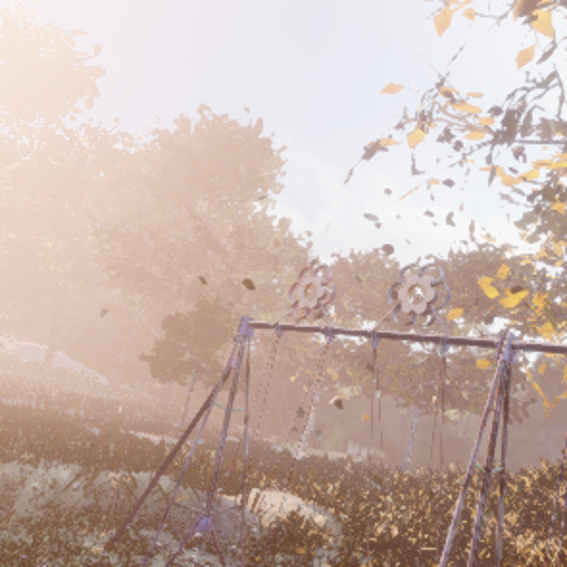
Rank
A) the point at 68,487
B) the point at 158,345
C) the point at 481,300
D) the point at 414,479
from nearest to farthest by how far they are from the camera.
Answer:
the point at 68,487 → the point at 414,479 → the point at 158,345 → the point at 481,300

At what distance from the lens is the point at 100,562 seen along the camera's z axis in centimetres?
1269

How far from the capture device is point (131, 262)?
163 ft

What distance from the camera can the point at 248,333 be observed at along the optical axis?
13600 millimetres

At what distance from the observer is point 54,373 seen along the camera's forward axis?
74.9 m

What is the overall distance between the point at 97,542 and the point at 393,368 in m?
34.6

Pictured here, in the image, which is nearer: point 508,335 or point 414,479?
point 508,335

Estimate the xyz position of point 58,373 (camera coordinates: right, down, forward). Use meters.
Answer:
(-27.90, 11.51, 74.27)

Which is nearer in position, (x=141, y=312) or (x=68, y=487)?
(x=68, y=487)

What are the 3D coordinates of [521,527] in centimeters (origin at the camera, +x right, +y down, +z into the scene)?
(851, 886, 2170)

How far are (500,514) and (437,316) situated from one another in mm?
3270

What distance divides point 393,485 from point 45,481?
17.1 metres

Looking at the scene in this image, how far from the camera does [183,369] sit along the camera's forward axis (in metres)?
36.2

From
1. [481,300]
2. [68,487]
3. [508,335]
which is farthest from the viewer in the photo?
[481,300]

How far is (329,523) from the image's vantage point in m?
20.4

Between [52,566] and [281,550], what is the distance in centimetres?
699

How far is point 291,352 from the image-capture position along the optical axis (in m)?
57.9

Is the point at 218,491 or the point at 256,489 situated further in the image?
the point at 256,489

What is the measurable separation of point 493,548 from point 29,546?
600 inches

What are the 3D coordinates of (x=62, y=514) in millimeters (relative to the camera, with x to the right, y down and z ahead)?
(-6355, 6674, 16874)

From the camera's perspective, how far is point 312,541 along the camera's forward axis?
1780cm

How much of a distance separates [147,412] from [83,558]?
1470 inches

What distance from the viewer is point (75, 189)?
60381 millimetres
